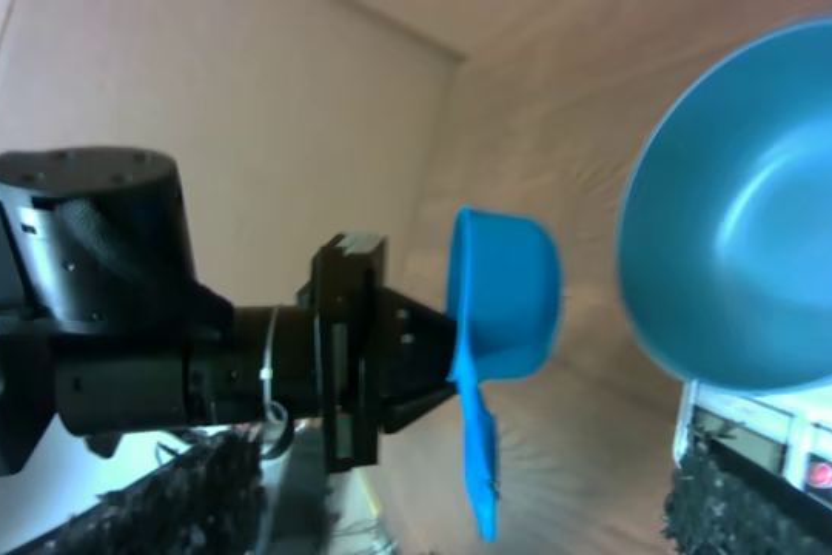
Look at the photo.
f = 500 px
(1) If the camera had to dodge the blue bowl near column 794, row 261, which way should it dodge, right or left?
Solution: left
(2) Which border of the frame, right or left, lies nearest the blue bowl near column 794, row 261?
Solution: right
